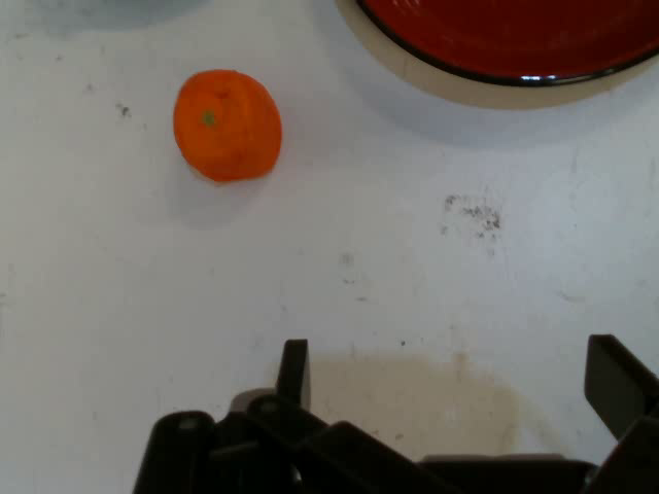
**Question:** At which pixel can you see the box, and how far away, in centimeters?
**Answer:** I can't find the box in this picture.

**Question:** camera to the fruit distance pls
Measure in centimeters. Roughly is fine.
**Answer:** Estimated at 34 cm.

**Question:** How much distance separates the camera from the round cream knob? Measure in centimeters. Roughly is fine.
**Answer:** I don't see any round cream knob in this image.

